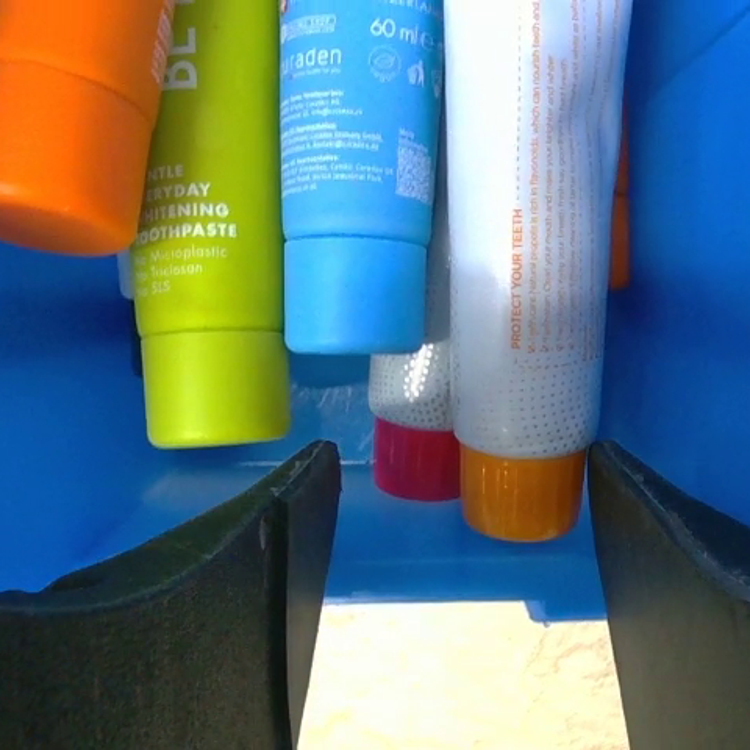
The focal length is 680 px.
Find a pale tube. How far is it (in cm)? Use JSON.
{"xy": [533, 53], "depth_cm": 12.2}
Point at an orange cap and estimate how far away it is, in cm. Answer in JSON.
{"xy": [519, 491], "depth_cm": 14.0}
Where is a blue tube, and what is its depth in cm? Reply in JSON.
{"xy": [363, 46], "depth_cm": 12.9}
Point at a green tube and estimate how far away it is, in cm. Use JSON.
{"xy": [207, 250], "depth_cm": 13.0}
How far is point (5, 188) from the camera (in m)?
0.103
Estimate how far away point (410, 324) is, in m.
0.136
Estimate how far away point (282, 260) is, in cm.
13.8
